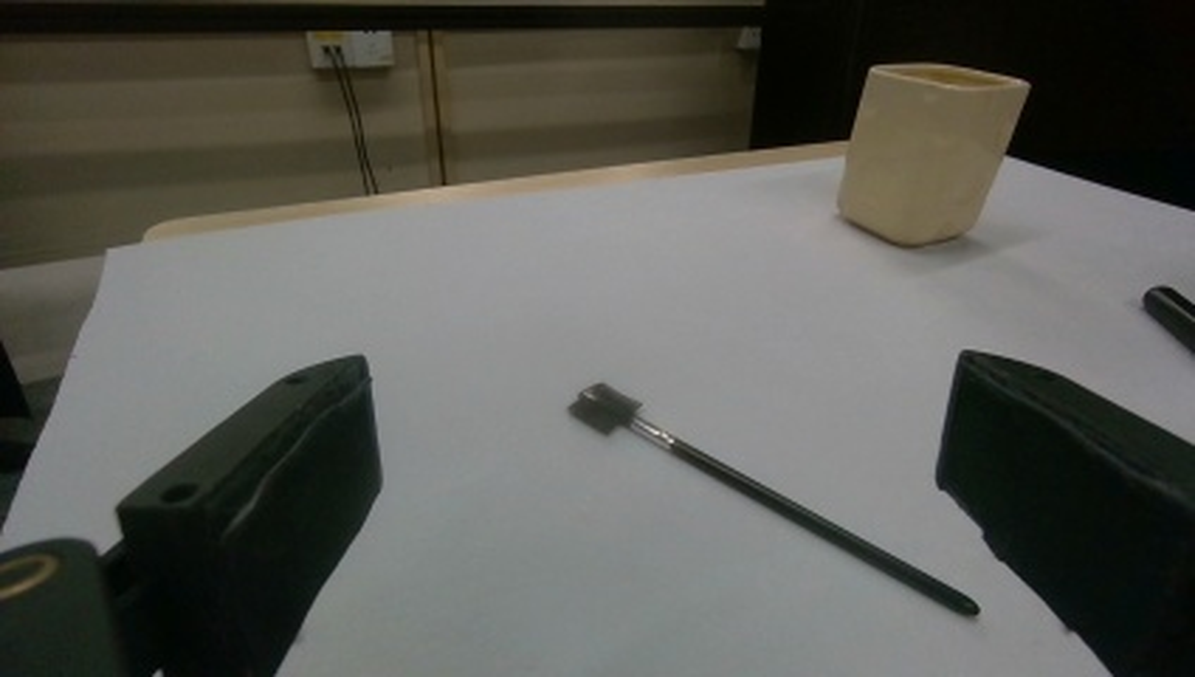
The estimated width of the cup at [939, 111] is 9.8 cm.
